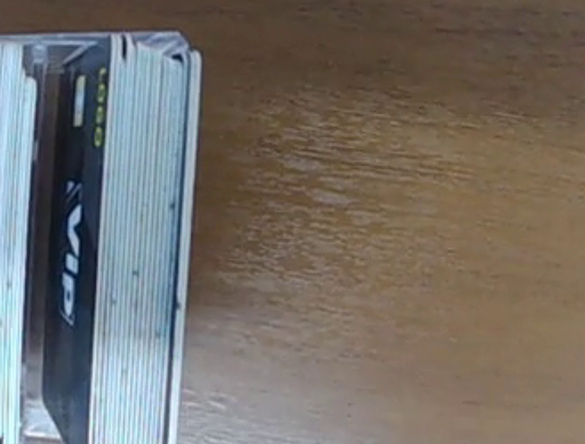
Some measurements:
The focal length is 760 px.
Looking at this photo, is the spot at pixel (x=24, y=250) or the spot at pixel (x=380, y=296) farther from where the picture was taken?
the spot at pixel (x=380, y=296)
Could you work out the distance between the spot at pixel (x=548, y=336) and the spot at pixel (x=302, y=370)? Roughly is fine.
about 75 mm
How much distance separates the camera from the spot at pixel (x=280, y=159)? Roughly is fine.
about 211 mm
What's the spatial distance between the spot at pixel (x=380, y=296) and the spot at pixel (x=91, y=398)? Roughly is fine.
about 99 mm
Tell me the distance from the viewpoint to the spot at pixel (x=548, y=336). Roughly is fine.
about 214 mm
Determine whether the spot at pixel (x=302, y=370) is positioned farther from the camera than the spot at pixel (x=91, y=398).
yes
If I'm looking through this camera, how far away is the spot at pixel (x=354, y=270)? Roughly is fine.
about 214 mm
